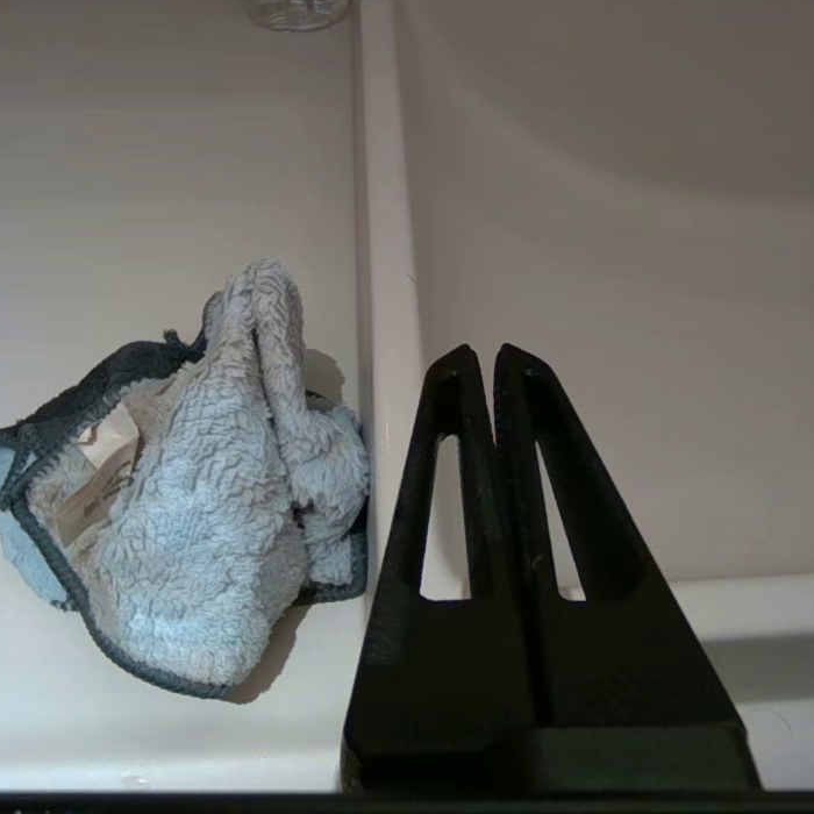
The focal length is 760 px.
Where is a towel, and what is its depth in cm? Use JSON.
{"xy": [186, 490], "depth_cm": 19.8}
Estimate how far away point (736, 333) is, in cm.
37.7
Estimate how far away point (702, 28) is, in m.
0.409
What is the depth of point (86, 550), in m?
0.216
